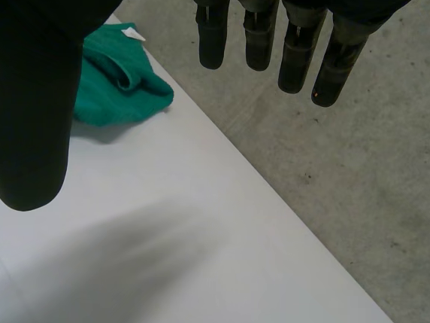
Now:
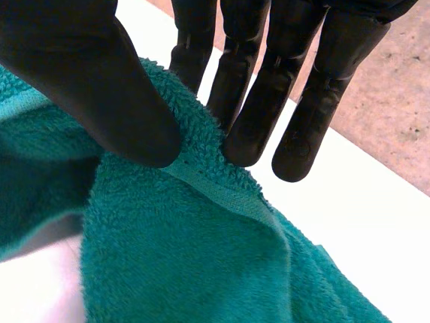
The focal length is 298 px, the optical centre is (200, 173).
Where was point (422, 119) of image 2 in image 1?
[314, 168]
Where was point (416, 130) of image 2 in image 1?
[309, 176]
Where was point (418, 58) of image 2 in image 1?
[317, 120]
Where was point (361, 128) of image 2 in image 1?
[271, 166]
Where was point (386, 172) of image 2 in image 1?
[282, 205]
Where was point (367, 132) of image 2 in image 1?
[274, 171]
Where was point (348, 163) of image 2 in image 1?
[251, 194]
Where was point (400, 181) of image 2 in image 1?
[291, 214]
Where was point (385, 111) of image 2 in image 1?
[289, 156]
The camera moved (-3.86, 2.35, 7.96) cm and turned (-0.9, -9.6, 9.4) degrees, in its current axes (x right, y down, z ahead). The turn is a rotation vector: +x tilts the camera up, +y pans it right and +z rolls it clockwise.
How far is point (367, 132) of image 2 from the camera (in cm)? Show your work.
In image 1: (274, 171)
Lens distortion: small
Corrected for the turn = (274, 171) rotated by (0.9, 9.6, -9.4) degrees = (328, 149)
Shift in x = 328 − 367 = -39 px
Pixels from centre = 328 − 200 = 128 px
Depth = (focal length × move right − pixels from centre × move ahead) ÷ shift = (298 × (-3.86) − 128 × 7.96) ÷ (-39) = (-1150.28 − 1018.88) ÷ (-39) = -2169.16 ÷ (-39) = 55.6 cm
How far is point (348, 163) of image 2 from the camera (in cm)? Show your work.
In image 1: (251, 194)
Lens distortion: small
Corrected for the turn = (251, 194) rotated by (0.9, 9.6, -9.4) degrees = (307, 177)
Shift in x = 307 − 348 = -41 px
Pixels from centre = 307 − 200 = 107 px
Depth = (focal length × move right − pixels from centre × move ahead) ÷ shift = (298 × (-3.86) − 107 × 7.96) ÷ (-41) = (-1150.28 − 851.72) ÷ (-41) = -2002 ÷ (-41) = 48.8 cm
